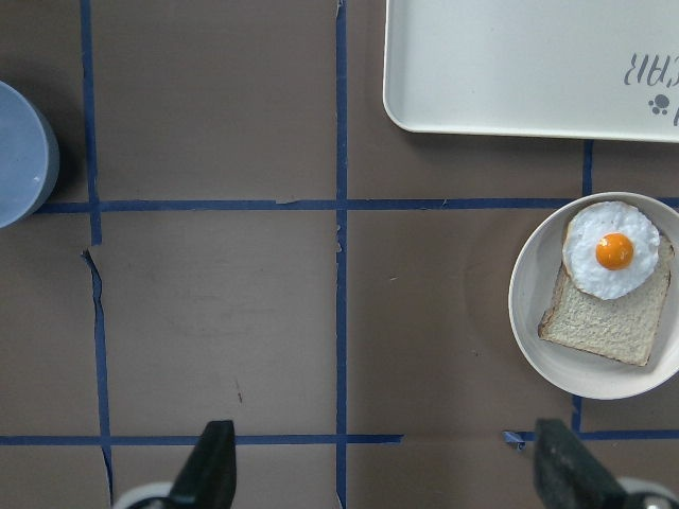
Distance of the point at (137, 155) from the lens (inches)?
18.6 inches
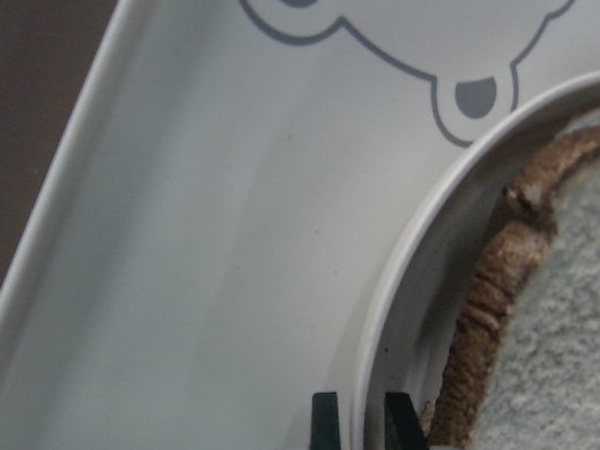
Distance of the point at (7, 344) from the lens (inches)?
5.1 inches
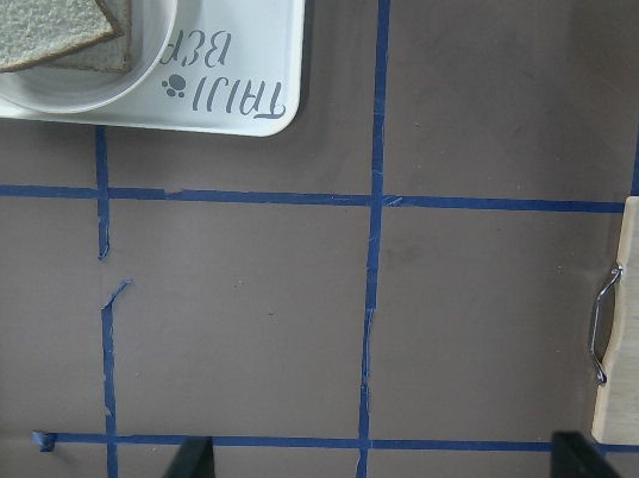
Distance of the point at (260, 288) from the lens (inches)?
20.0 inches
